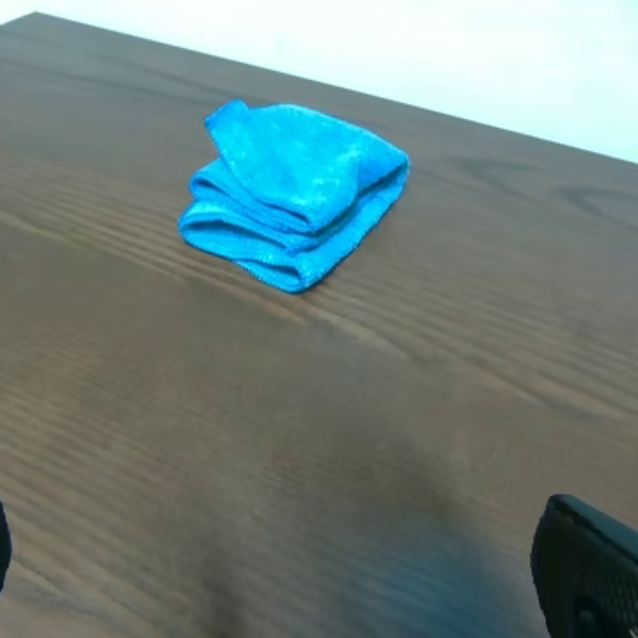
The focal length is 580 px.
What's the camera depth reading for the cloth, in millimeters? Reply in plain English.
The cloth lies at roughly 372 mm from the camera.
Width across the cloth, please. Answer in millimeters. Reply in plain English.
The true width of the cloth is 111 mm.
